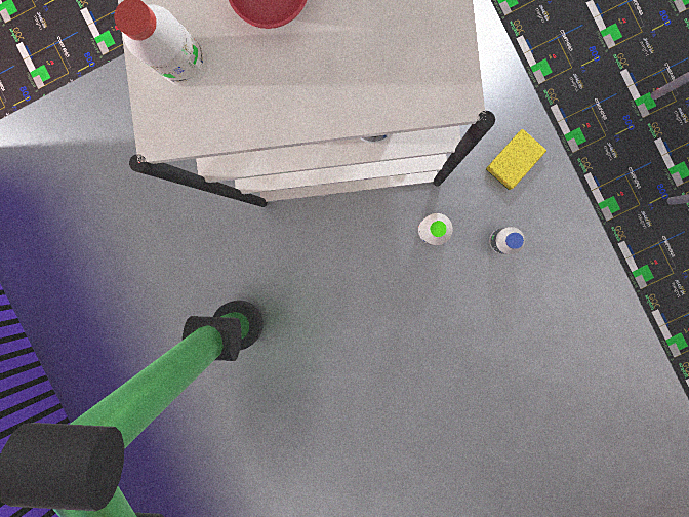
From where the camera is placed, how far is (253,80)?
23.44 inches

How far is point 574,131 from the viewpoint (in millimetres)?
2040

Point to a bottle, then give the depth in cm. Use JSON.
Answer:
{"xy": [507, 240], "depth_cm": 103.9}

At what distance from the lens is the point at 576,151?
2.041 meters

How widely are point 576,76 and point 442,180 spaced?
128.3cm

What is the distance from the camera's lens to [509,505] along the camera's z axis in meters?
1.174

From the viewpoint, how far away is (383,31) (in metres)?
0.584

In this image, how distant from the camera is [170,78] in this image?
0.572m

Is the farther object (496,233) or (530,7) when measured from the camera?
(530,7)

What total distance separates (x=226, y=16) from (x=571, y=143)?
5.679 feet

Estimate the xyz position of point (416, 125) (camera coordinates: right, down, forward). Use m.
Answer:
(0.074, -0.135, 0.584)

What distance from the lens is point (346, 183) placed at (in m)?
1.168

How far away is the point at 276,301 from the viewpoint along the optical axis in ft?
3.938

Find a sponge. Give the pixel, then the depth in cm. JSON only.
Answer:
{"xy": [516, 159], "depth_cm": 111.9}

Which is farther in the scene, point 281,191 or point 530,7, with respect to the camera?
point 530,7

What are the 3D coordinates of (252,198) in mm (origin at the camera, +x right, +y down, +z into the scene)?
(-168, -110, 1069)

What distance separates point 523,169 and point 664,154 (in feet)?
3.986

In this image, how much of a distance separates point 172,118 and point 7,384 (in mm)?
799

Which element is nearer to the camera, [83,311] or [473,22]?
[473,22]
